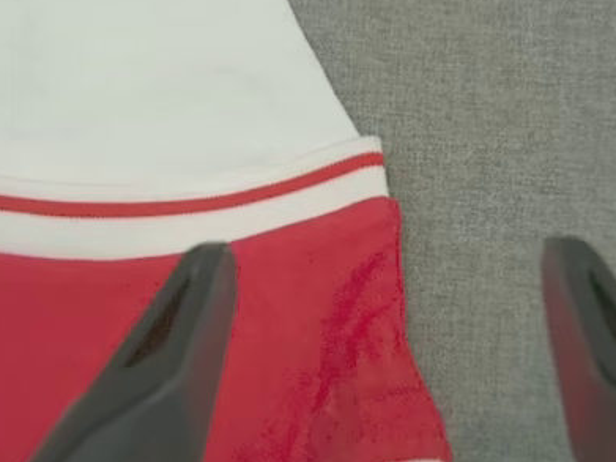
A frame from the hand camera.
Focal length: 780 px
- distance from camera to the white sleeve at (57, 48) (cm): 21.0
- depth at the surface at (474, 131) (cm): 19.7
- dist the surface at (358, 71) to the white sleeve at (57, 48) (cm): 8.1
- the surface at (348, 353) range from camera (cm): 18.1
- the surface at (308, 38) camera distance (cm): 20.8
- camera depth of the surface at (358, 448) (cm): 17.5
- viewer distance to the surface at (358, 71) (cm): 20.4
